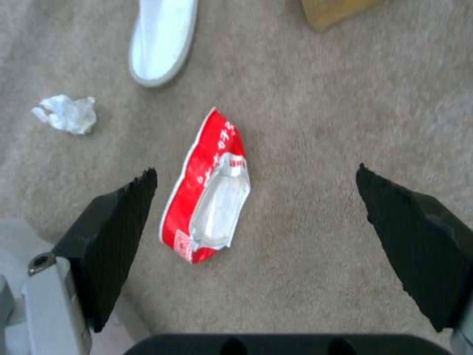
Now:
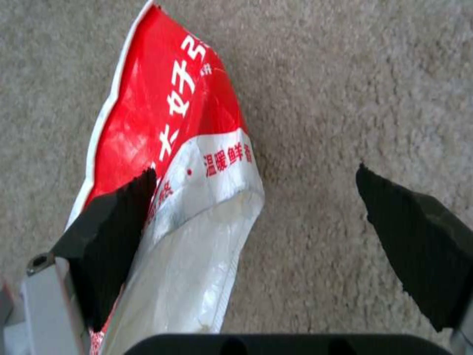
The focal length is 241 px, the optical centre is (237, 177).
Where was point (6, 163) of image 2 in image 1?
[133, 175]
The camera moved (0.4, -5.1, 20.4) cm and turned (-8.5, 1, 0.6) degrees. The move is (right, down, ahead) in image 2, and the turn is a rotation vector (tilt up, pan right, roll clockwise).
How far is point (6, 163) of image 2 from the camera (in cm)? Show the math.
In image 1: (133, 175)
Lens distortion: small
With the camera's turn undone = (133, 175) rotated by (8.5, -1, -0.6) degrees = (126, 140)
Parallax in x = 126 − 6 = 120 px
Pixels from centre = 126 − 237 = -111 px
Depth = (focal length × move right − pixels from centre × move ahead) / parallax = (241 × 0.4 − (-111) × 20.4) / 120 = (96.4 − (-2264.4)) / 120 = 2360.8 / 120 = 19.7 cm
